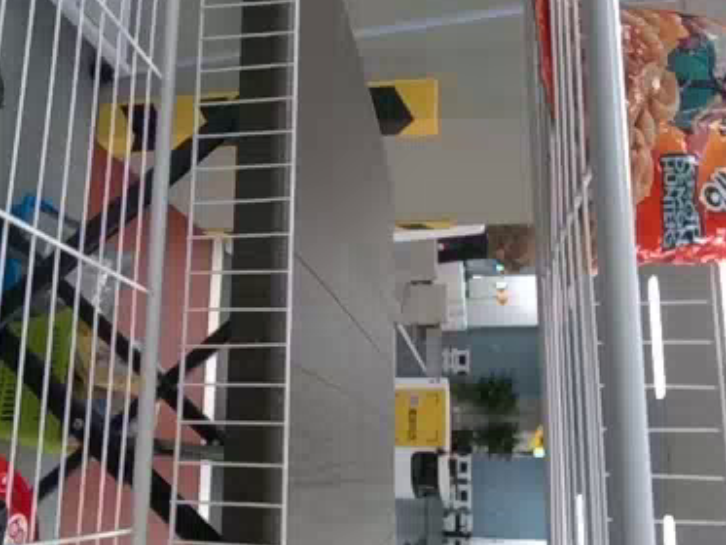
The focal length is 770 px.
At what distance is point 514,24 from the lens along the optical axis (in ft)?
5.485

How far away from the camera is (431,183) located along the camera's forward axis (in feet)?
6.566

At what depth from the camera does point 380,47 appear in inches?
67.46

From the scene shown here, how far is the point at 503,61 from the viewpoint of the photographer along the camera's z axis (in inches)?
65.15
